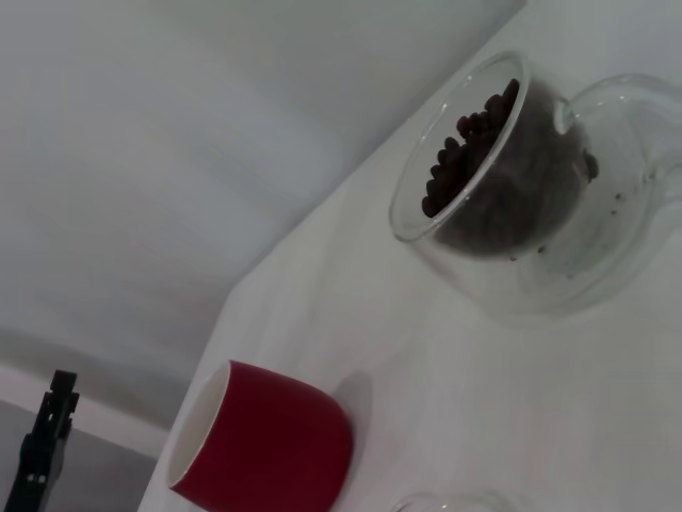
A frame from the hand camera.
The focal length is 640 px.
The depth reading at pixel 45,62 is 671 mm.
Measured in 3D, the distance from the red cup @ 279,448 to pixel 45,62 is 519 mm.
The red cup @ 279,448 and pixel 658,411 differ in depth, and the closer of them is pixel 658,411.
